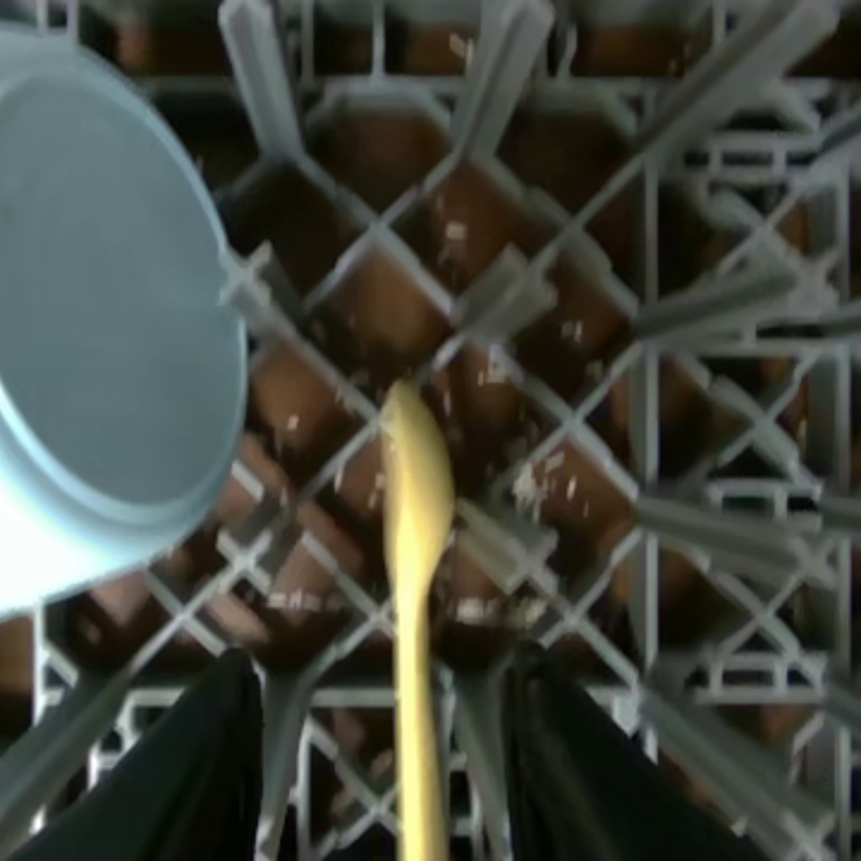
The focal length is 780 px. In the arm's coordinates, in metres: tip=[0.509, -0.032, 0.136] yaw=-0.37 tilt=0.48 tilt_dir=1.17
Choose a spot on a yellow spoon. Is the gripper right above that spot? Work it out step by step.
Yellow spoon: at (417, 503)
Going straight down, the gripper lands at: (360, 570)
Offset right in the image ≈ 0.014 m
Offset up in the image ≈ 0.020 m
Image right, in the arm's axes = (cos(yaw), sin(yaw)) = (cos(-0.37), sin(-0.37)) = (0.932, -0.362)
Image up, in the arm's axes = (-sin(yaw), cos(yaw)) = (0.362, 0.932)
Move = offset right * image right + offset up * image up = 0.014 * (0.932, -0.362) + 0.020 * (0.362, 0.932) = (0.020, 0.014) m
New position = tip + move = (0.509, -0.032) + (0.020, 0.014) = (0.529, -0.018) m
Distance to move = sqrt(0.020^2 + 0.014^2) = 0.024 m
Lined up (within 0.02 m)? 0.024 >= 0.02, so no
